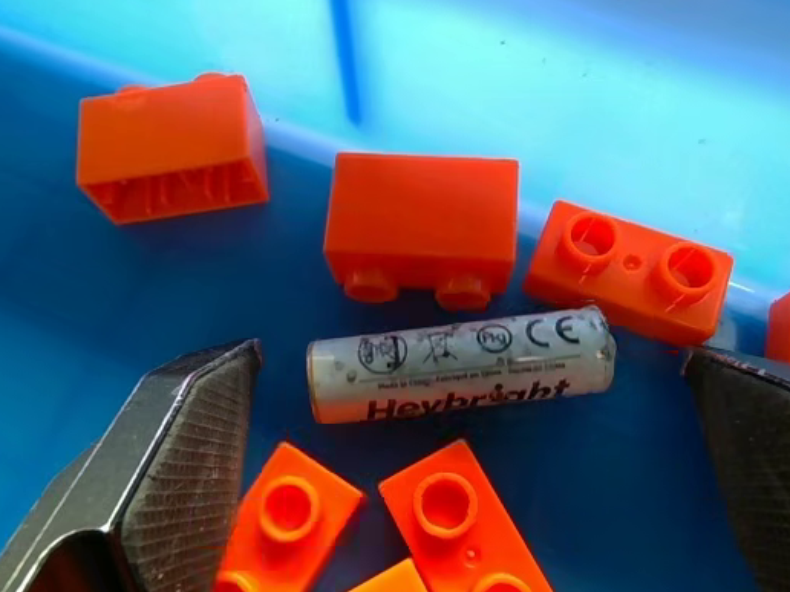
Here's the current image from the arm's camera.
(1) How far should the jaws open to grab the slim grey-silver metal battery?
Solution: 1.4 cm
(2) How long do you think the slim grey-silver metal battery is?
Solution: 5.2 cm
